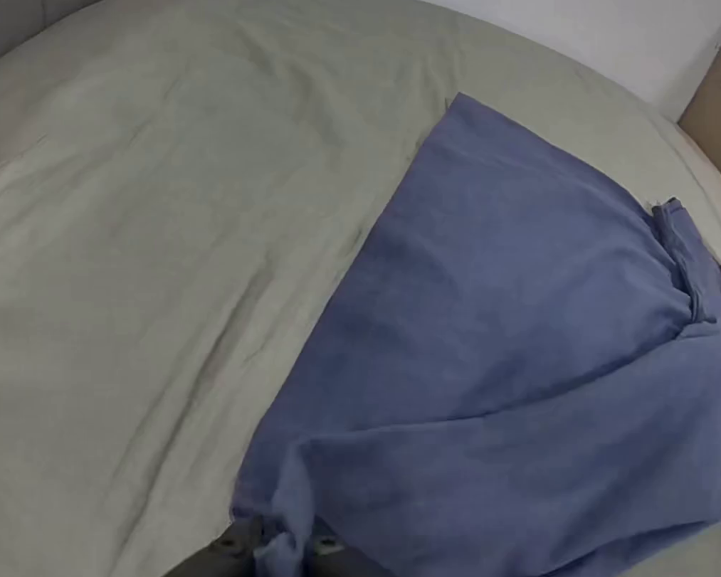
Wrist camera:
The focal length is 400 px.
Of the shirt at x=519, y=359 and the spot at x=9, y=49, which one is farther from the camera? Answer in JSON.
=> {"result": "spot at x=9, y=49"}
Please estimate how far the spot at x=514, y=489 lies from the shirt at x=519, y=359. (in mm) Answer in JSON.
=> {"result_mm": 67}
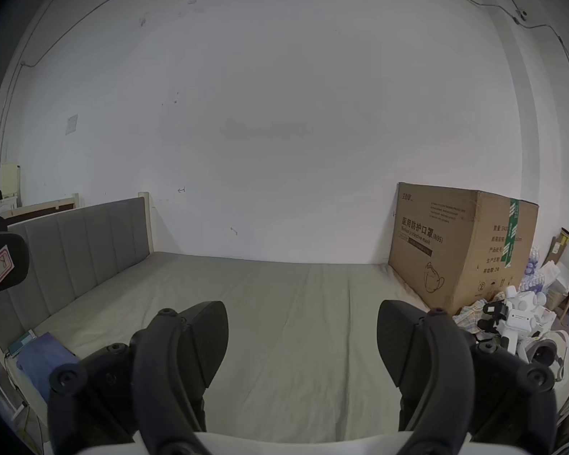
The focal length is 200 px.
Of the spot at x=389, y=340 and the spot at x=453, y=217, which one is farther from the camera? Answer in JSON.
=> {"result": "spot at x=453, y=217"}
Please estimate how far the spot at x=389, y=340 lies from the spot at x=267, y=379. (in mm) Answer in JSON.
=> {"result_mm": 462}
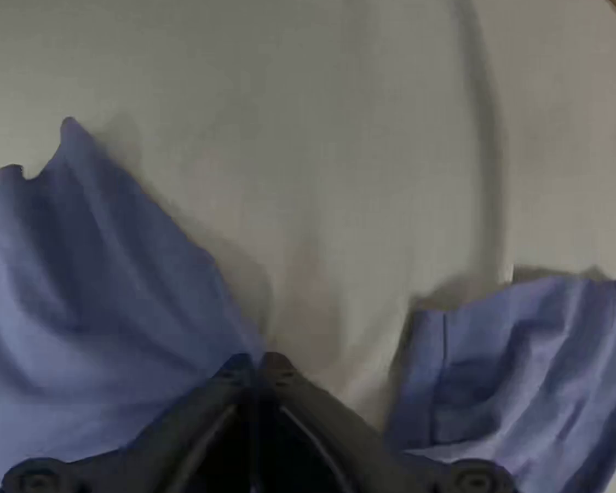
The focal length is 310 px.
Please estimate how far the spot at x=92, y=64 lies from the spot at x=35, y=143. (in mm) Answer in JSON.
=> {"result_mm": 67}
